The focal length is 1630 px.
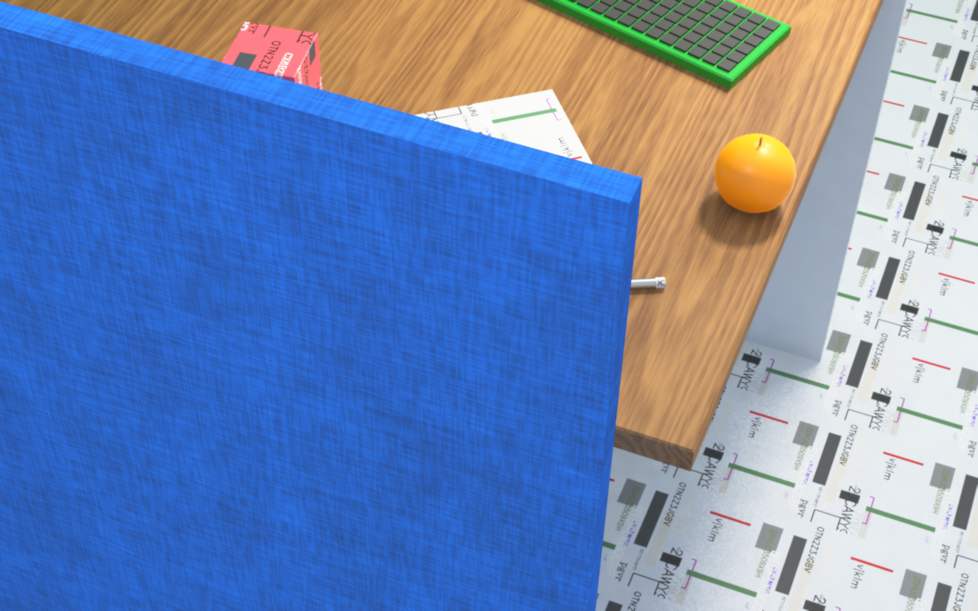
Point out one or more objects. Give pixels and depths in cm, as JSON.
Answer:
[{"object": "battery", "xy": [648, 283], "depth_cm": 157.7}]

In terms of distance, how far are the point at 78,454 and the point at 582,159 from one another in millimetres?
694

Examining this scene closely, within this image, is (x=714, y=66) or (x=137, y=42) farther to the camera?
(x=714, y=66)

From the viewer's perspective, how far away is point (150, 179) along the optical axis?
0.924m

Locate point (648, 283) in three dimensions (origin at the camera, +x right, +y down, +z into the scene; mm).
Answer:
(154, -21, 1577)

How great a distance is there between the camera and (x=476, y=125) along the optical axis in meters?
1.713

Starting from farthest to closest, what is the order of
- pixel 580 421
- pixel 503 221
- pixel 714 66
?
pixel 714 66 → pixel 580 421 → pixel 503 221

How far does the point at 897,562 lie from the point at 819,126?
0.914 metres

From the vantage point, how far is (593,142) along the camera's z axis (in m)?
1.736

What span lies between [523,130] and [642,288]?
23.8cm

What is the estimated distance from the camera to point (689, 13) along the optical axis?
187.2 cm

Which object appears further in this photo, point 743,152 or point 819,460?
point 819,460

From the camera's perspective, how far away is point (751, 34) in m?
1.845

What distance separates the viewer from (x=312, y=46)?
1.513m

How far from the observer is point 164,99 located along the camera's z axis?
2.866 feet

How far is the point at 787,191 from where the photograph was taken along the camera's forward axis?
5.341 feet

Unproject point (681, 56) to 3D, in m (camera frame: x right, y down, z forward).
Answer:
(0.215, -0.278, 1.820)

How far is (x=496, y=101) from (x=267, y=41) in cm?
31.3
